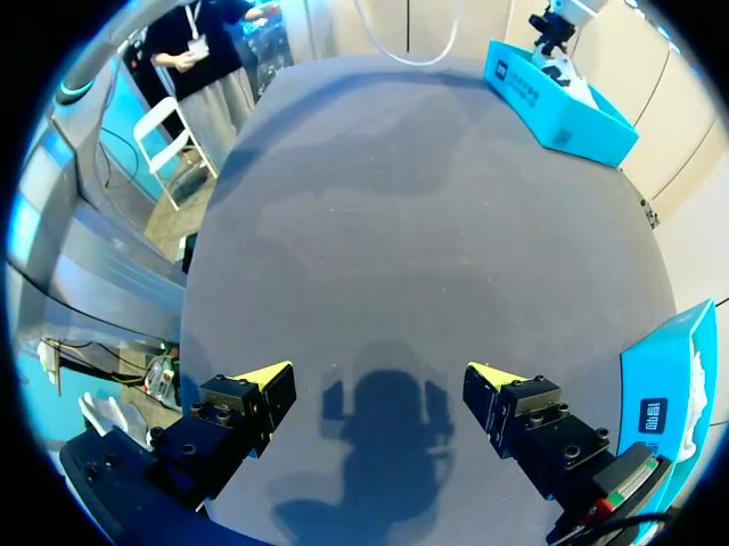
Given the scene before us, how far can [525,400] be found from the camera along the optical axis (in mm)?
63

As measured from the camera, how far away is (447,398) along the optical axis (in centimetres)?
22.0

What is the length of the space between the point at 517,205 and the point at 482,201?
0.059 m

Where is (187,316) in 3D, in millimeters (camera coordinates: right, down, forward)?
(-278, 53, 260)

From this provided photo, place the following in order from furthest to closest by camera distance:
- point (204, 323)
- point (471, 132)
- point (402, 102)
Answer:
point (402, 102) > point (471, 132) > point (204, 323)

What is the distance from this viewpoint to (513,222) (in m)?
0.288

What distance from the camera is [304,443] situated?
0.207 meters

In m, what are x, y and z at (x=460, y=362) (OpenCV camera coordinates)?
(0.084, 0.087, 0.232)

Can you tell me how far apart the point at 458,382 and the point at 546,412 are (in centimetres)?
17.6

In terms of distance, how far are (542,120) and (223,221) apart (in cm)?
61.5

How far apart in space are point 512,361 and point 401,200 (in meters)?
0.241

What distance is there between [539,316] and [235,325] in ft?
1.223

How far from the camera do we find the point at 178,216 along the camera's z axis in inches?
52.50

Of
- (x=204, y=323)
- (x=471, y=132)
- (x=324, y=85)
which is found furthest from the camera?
(x=324, y=85)

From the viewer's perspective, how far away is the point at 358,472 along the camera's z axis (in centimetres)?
19.4

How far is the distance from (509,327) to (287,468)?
30.2 cm

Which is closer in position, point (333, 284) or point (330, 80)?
point (333, 284)

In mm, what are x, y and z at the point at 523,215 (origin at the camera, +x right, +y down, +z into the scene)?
(205, -93, 292)

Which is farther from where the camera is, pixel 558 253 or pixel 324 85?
pixel 324 85

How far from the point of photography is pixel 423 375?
0.230 meters

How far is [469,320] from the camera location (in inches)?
9.74

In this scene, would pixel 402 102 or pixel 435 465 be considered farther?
pixel 402 102

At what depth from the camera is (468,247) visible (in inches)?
10.92
